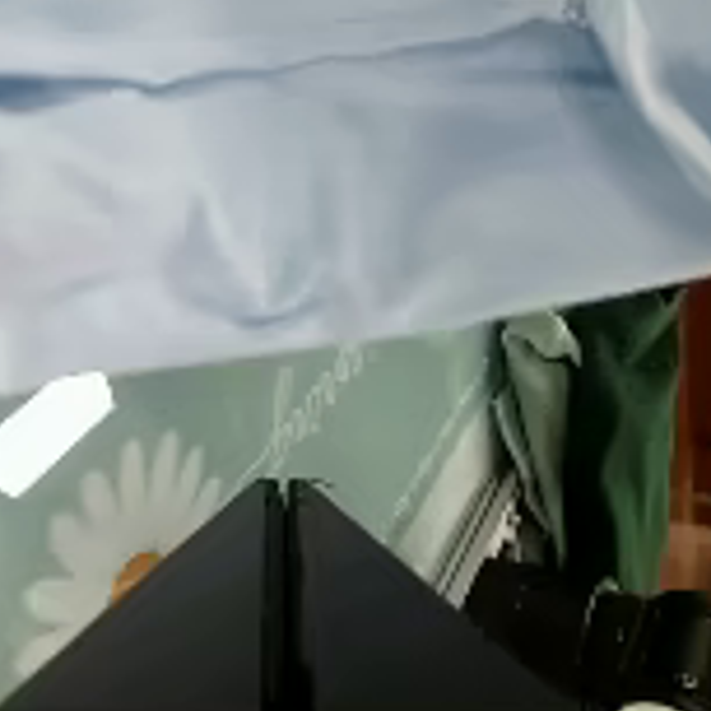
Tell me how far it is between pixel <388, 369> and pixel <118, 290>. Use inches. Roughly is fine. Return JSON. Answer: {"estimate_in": 9}
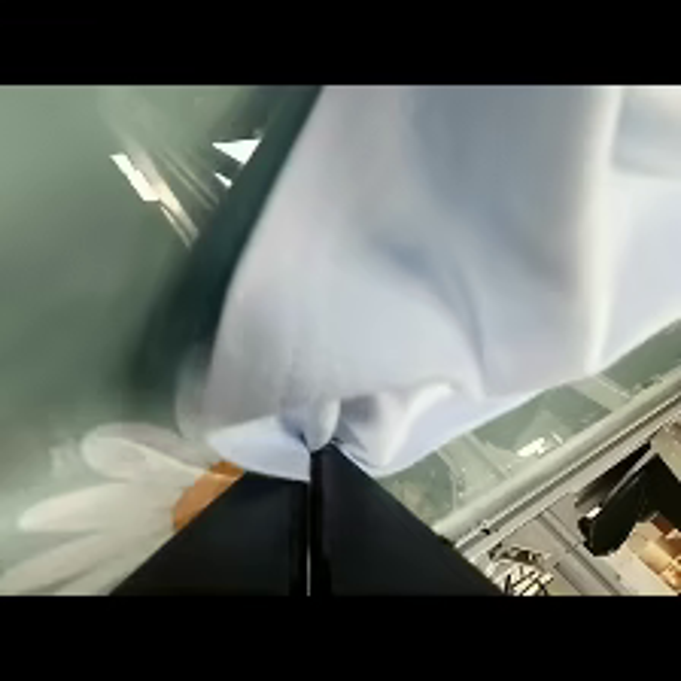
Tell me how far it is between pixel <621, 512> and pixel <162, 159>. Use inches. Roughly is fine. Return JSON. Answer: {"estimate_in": 26}
